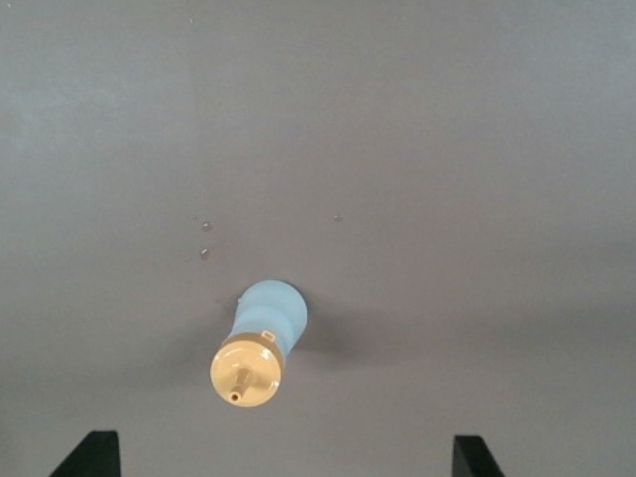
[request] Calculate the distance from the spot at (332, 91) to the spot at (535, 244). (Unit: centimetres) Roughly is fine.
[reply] 25
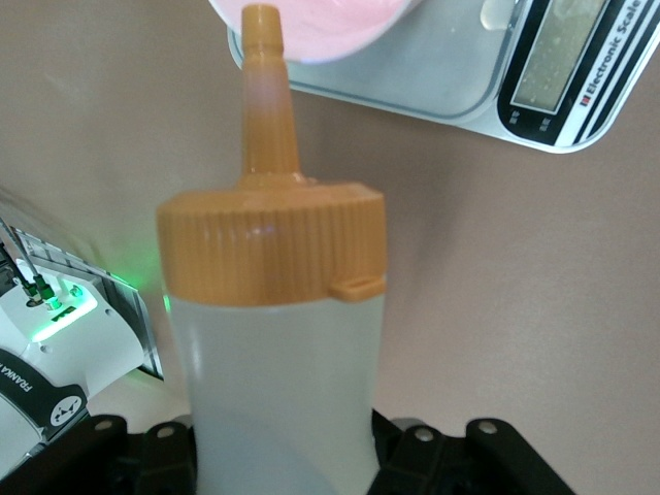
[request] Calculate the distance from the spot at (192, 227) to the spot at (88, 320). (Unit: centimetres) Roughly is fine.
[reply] 51
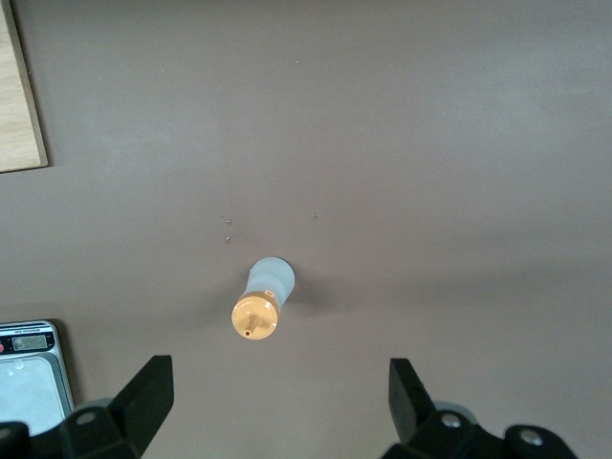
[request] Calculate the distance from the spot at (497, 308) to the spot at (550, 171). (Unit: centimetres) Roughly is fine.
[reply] 22
